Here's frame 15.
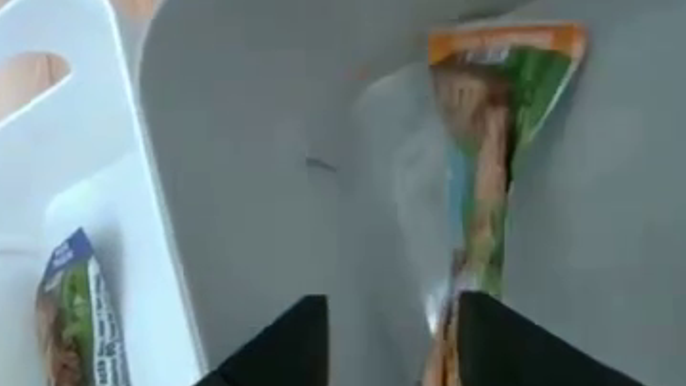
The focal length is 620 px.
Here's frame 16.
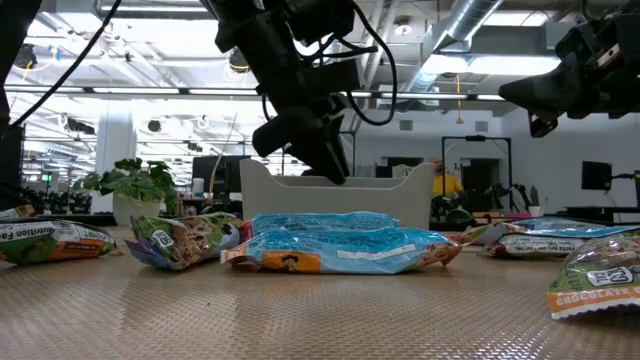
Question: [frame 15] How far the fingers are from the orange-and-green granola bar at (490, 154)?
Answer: 2.9 in in a straight line.

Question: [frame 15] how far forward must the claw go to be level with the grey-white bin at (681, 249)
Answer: Around 1.7 in forward.

